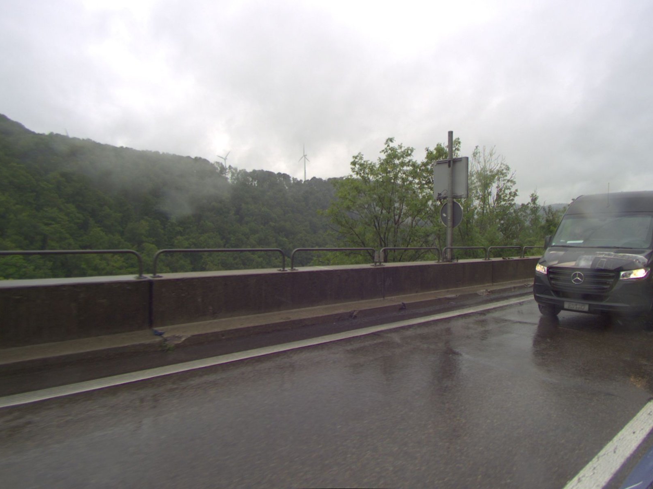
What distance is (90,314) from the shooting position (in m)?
5.55

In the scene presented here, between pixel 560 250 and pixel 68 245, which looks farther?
pixel 560 250

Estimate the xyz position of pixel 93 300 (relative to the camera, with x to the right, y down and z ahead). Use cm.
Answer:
(-311, 73, 558)

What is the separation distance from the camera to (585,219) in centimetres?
902

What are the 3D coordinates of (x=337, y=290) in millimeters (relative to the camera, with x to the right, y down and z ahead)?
(233, 915, 8308)

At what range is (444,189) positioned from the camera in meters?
11.6

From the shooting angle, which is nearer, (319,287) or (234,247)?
(234,247)

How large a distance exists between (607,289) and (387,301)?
4.04 metres

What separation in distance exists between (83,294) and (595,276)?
8.03 meters

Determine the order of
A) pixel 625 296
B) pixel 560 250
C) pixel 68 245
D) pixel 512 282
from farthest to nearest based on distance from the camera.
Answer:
pixel 512 282 → pixel 560 250 → pixel 625 296 → pixel 68 245

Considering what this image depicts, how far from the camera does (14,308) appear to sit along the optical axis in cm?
509

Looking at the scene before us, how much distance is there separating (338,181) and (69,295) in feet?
50.4

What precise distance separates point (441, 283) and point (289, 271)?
4.81 meters

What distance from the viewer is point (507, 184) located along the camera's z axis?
34.4 metres

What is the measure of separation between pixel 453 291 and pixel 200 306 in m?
6.69

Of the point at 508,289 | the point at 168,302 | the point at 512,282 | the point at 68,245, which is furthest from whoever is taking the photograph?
the point at 512,282

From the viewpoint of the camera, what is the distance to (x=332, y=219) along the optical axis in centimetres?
1892

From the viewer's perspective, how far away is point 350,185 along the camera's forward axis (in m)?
18.0

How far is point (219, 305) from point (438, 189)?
7585 mm

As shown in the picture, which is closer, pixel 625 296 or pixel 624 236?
pixel 625 296

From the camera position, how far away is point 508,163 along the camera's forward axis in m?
34.8

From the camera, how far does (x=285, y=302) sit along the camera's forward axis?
24.5 feet

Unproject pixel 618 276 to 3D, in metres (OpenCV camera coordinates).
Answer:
(4.95, 0.53, 6.66)
